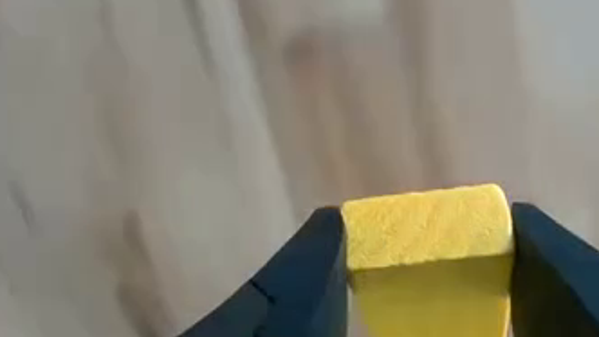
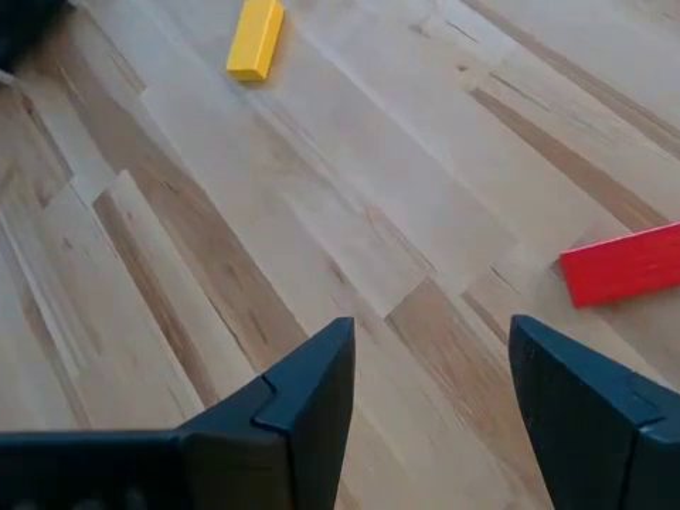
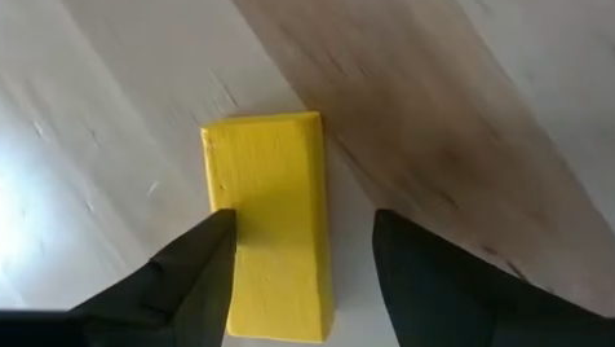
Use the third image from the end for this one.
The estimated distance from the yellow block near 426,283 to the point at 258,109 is 4 inches.
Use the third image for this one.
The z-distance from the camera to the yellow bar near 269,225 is 4 inches.
